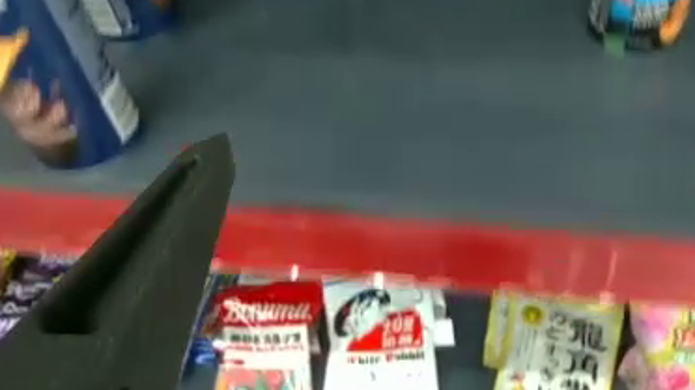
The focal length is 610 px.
camera-to-surface at (172, 62) distance (millimetres): 466
depth to the surface at (654, 55) (millimetres): 415
more distant of the surface at (14, 204) / the surface at (230, 385): surface at (230, 385)
